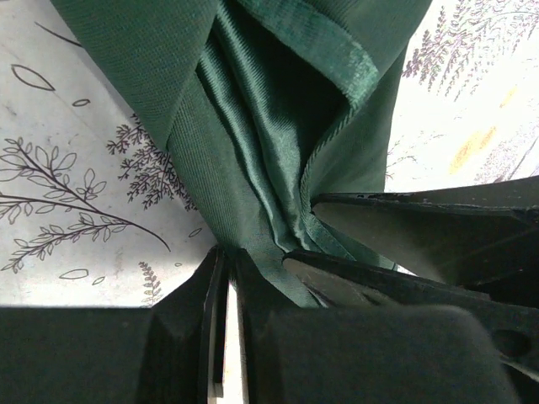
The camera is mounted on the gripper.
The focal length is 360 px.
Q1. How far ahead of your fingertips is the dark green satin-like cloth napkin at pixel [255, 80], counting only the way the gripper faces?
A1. 1.5 centimeters

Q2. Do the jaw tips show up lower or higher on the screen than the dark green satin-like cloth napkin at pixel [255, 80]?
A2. lower

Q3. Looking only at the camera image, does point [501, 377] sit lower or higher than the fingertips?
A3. lower

